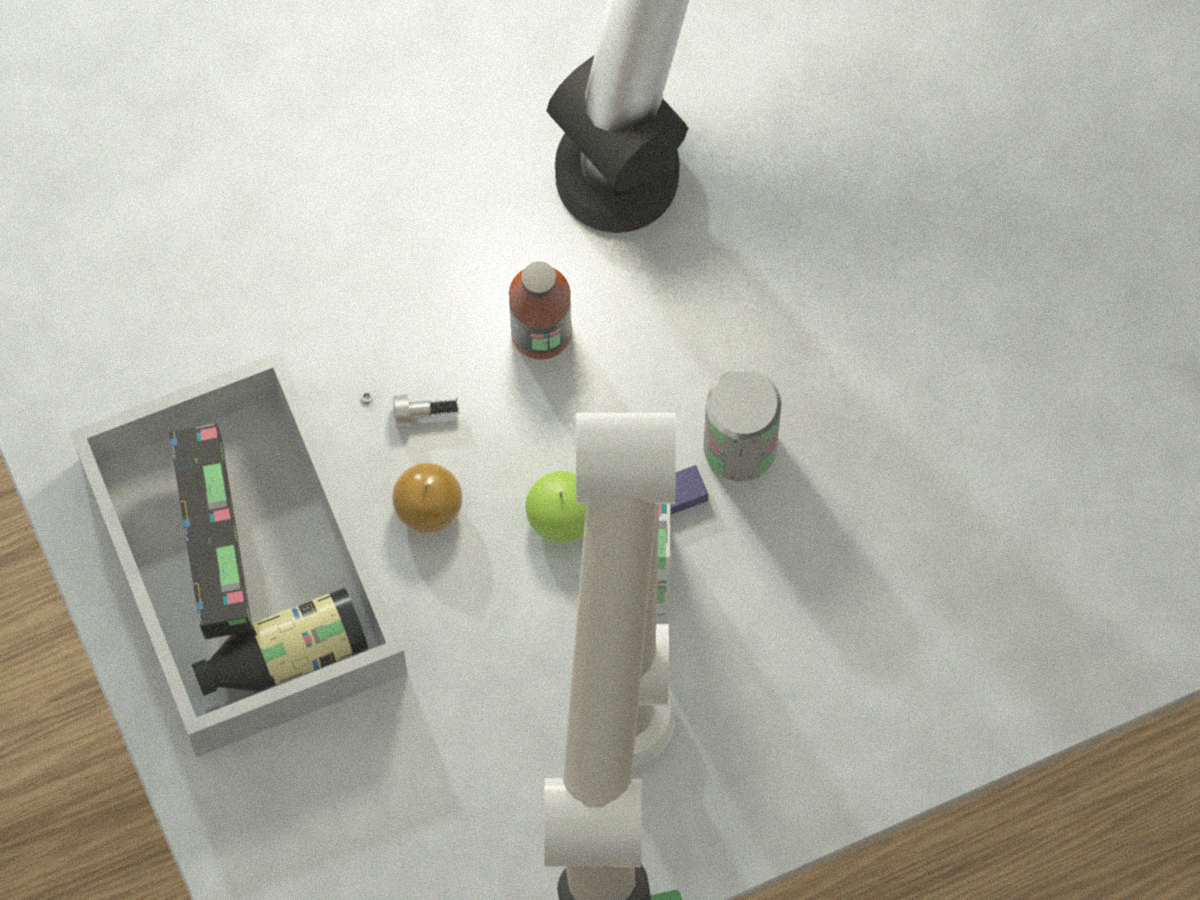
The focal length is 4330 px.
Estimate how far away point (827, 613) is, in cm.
385.1
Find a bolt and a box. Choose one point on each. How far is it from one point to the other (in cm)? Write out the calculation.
Bolt: pixel (419, 409), depth ≈ 389.2 cm
Box: pixel (210, 531), depth ≈ 378.8 cm
Gap in the image plane ≈ 20.8 cm
Depth gap = 389.2 − 378.8 = 10.4 cm
Total distance = √(gap in the image plane² + depth gap²) = √(20.8² + 10.4²) = 23.3 cm
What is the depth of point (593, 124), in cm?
382.8
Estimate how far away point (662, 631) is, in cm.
363.7
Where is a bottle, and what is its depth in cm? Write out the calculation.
Position in the image: (540, 311)
Edges: (509, 311), (570, 309)
Size in pixels = √((570 − 509)² + (311 − 309)²) = 61 px
True size ≈ 5.5 cm
Distance = focal length × true size ÷ size in pixels = 4330 × 5.5 ÷ 61 = 390.4 cm
